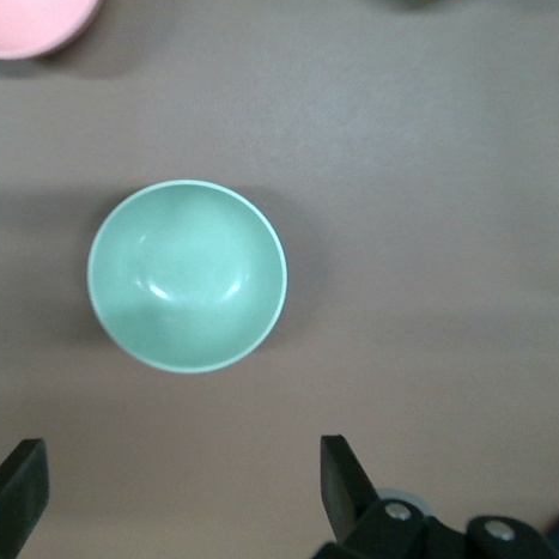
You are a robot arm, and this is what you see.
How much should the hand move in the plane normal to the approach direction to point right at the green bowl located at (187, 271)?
left: 0.9 centimetres, up: 3.9 centimetres
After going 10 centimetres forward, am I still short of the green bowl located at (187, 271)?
yes
